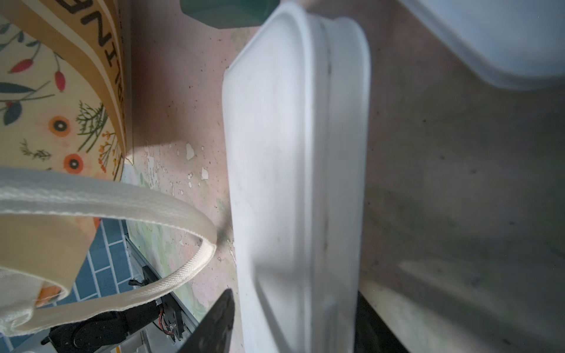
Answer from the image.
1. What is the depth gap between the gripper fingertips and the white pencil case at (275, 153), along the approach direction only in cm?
0.6 centimeters
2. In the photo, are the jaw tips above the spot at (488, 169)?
no
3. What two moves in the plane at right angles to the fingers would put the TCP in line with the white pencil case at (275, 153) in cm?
left 0.4 centimeters, then up 6.4 centimeters
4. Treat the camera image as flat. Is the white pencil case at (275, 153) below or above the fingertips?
above
